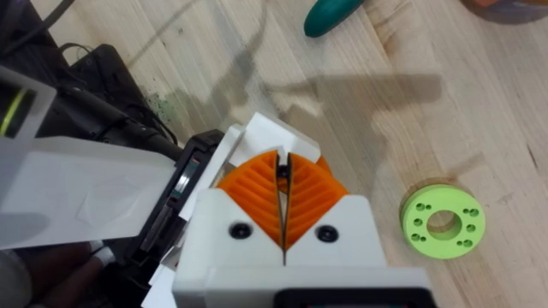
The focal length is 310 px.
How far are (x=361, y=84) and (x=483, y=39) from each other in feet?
0.440

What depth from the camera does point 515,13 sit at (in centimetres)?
29.9

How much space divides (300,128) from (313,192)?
0.814 ft

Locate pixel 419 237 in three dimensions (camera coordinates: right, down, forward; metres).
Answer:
(0.169, 0.104, 0.371)

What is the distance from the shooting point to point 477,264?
0.385 m

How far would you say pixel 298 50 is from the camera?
0.369 meters

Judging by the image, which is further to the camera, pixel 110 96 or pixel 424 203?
pixel 110 96

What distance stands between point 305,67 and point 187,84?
0.494ft

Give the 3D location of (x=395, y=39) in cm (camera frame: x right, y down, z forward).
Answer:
(13.2, -12.3, 35.1)

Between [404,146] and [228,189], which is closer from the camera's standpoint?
[228,189]

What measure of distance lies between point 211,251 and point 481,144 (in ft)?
1.186

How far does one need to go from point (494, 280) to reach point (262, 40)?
1.339ft

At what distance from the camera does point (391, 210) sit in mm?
388

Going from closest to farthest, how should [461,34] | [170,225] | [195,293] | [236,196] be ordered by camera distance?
[195,293], [236,196], [170,225], [461,34]

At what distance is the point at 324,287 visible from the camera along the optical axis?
91mm

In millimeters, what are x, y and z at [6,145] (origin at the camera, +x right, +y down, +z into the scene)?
(-104, -2, 119)

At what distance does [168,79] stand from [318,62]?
19.1cm

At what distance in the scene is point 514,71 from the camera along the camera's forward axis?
1.112 feet

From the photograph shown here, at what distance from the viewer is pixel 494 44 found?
1.106ft

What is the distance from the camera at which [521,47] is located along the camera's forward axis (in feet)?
1.095

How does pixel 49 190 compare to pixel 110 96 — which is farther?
pixel 110 96

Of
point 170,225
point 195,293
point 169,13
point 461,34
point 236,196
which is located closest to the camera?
point 195,293

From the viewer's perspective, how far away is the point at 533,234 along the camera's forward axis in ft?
1.208
